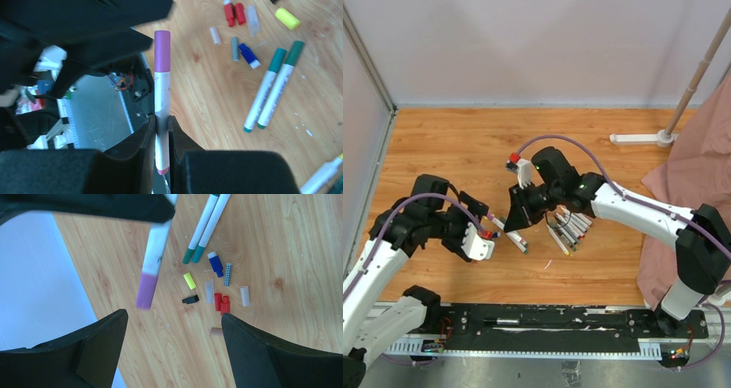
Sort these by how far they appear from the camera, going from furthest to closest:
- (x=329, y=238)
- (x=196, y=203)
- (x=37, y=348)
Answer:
(x=196, y=203)
(x=329, y=238)
(x=37, y=348)

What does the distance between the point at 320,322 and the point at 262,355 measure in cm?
21.1

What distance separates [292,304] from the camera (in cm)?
23.8

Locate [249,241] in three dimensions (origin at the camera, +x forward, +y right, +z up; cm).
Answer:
(24.3, 10.5, 7.2)

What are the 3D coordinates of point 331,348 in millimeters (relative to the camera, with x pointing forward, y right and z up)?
(227, 206, -73)

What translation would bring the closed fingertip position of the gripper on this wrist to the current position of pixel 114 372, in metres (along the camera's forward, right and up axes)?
(-0.030, -0.041, -0.036)

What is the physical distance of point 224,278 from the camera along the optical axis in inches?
10.87

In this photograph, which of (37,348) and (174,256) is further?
(174,256)

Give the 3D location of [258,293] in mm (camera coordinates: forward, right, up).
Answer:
(260, 125, 0)

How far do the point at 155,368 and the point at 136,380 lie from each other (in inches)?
6.02

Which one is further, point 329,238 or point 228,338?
point 329,238

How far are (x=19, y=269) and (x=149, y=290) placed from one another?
0.591 metres

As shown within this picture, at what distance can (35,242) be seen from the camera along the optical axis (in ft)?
1.812

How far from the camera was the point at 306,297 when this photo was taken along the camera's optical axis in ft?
0.738

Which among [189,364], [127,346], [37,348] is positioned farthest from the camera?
[127,346]

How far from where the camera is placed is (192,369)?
1.342 ft

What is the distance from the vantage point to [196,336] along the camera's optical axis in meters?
0.364

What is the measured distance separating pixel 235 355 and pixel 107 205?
0.117 meters

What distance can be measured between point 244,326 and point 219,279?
0.632 feet

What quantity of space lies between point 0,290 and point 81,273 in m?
0.208

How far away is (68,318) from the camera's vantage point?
59.4 cm

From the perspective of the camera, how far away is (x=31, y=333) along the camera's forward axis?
0.515 m

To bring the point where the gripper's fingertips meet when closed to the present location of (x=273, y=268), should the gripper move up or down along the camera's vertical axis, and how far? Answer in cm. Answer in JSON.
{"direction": "up", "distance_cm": 5.2}

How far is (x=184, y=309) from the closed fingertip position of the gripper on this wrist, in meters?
0.212

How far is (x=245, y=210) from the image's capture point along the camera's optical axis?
0.234 m

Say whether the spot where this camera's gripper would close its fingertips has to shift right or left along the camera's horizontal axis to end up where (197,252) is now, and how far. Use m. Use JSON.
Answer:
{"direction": "right", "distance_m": 0.039}

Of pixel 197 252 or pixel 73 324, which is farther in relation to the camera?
pixel 73 324
